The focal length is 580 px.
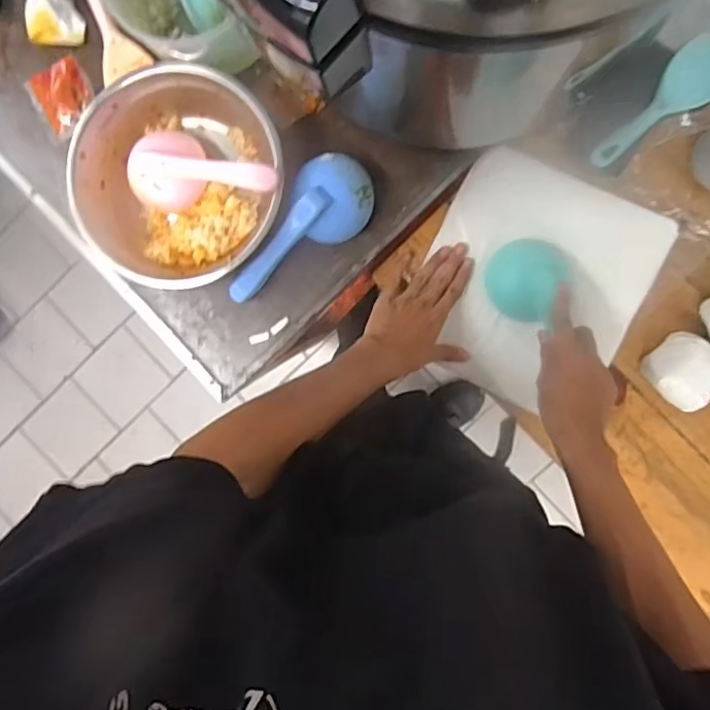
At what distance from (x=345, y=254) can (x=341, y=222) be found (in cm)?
5.1

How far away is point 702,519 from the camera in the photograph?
73.1 centimetres

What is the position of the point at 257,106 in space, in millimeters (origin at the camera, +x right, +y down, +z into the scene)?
(-103, -261, 577)

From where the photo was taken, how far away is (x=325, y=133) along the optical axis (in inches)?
25.86

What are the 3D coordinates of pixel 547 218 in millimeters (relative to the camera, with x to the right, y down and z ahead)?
(228, -165, 679)

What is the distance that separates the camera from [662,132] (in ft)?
2.163

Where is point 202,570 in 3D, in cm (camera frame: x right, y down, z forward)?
(-7.7, 10.6, 30.1)

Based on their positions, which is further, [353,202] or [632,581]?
[353,202]

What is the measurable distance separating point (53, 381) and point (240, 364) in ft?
3.281

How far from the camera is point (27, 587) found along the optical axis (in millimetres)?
229

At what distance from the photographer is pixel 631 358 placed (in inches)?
27.72

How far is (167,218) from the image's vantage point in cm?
67.1

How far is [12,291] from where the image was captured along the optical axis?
55.84 inches

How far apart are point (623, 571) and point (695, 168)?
0.458m

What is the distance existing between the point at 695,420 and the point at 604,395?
0.192 meters

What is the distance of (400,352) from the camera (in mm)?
620

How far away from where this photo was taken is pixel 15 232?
140.1cm

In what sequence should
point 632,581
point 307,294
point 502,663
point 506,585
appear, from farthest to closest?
point 307,294, point 632,581, point 506,585, point 502,663

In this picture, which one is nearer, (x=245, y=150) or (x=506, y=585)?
(x=506, y=585)

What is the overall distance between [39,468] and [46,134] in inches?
42.64

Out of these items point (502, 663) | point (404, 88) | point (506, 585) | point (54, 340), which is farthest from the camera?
point (54, 340)

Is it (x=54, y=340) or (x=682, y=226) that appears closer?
(x=682, y=226)

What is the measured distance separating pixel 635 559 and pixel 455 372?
27.4 centimetres
